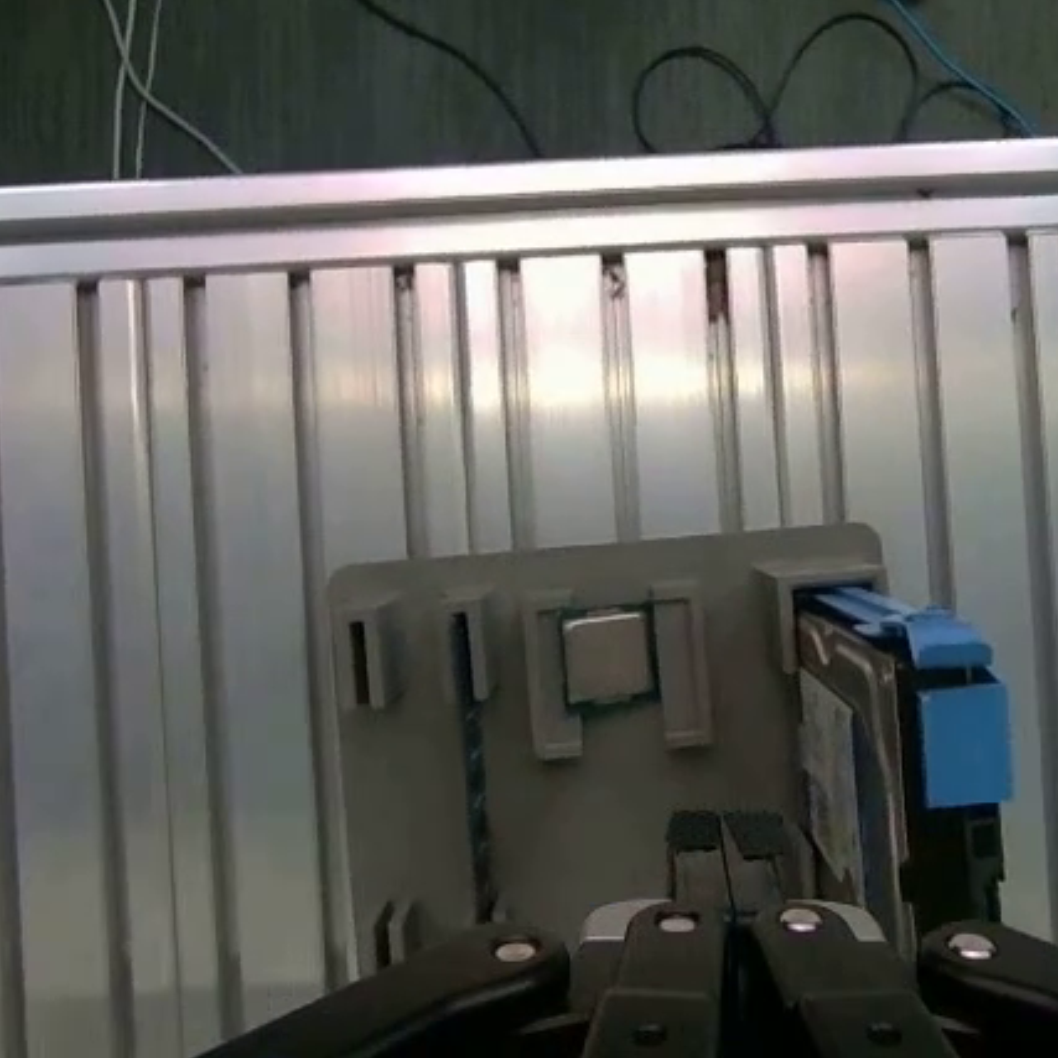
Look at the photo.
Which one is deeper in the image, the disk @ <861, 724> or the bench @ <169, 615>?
bench
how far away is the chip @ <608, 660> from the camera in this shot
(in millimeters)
358
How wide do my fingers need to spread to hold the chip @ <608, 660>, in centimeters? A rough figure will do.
3
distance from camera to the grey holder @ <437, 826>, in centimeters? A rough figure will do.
36
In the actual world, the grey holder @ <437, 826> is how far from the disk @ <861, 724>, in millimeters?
185
